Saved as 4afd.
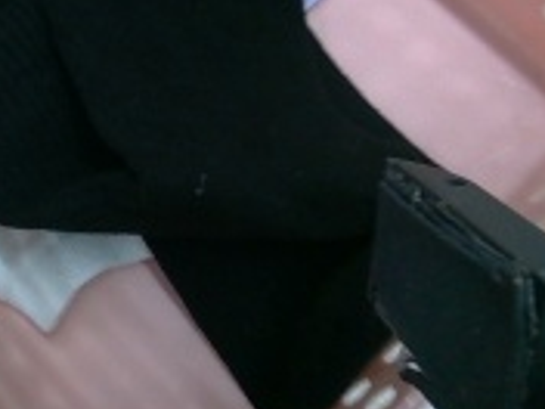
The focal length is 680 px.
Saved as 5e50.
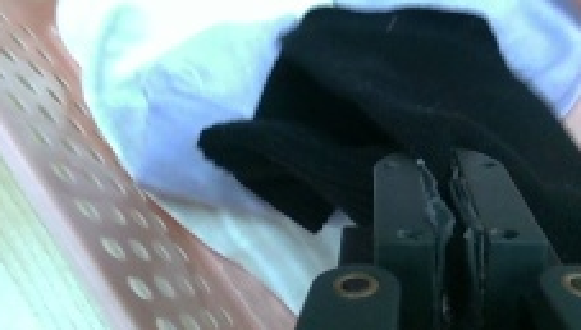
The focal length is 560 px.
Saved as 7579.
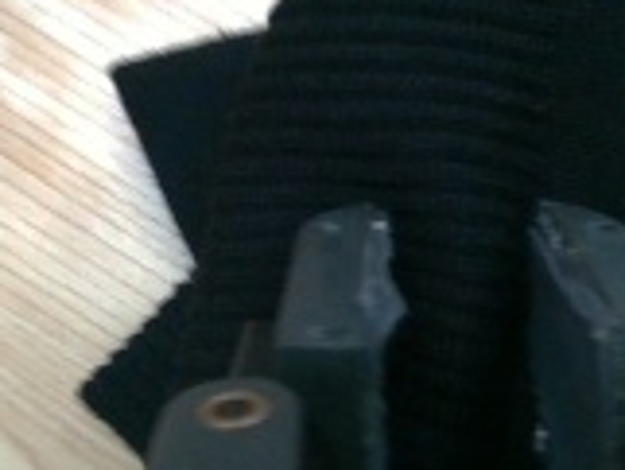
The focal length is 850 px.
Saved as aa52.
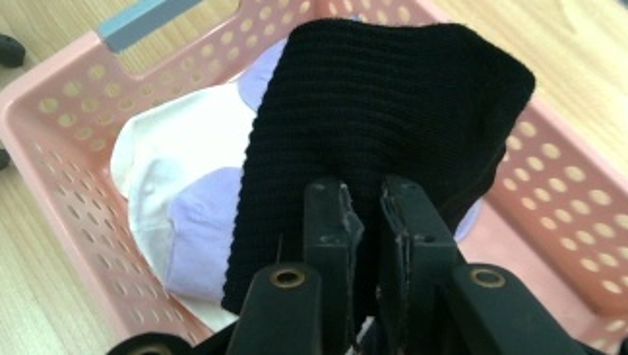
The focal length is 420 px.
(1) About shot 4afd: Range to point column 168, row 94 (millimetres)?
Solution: About 182 mm.
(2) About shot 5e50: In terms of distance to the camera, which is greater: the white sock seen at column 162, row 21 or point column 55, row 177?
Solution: The white sock seen at column 162, row 21.
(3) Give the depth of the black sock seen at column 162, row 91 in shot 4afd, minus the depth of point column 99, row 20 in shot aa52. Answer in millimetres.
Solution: -142 mm.
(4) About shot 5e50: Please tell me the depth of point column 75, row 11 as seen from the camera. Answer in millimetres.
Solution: About 255 mm.
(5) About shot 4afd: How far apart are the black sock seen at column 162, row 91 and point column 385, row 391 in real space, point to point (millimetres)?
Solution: About 93 mm.
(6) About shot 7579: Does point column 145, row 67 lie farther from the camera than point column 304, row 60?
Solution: Yes.
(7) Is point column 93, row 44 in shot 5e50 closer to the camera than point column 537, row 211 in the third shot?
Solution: No.
